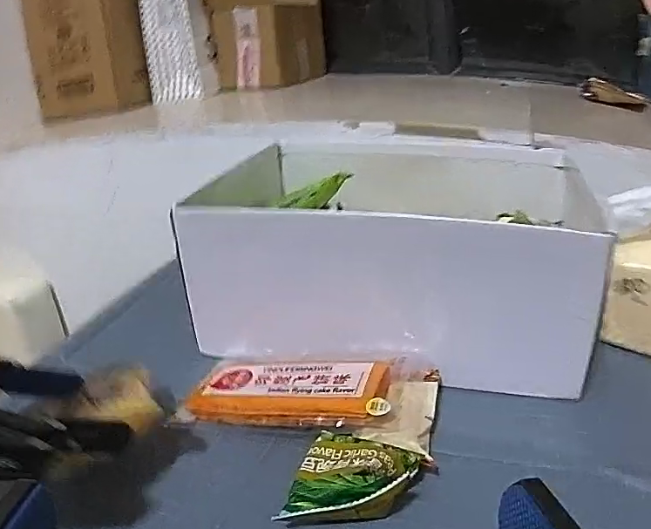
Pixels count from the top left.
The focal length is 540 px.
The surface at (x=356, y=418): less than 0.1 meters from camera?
no

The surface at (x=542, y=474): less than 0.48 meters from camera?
yes

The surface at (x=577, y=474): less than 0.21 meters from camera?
no

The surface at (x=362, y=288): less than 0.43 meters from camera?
yes

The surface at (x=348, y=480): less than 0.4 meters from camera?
yes

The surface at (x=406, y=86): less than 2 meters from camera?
yes

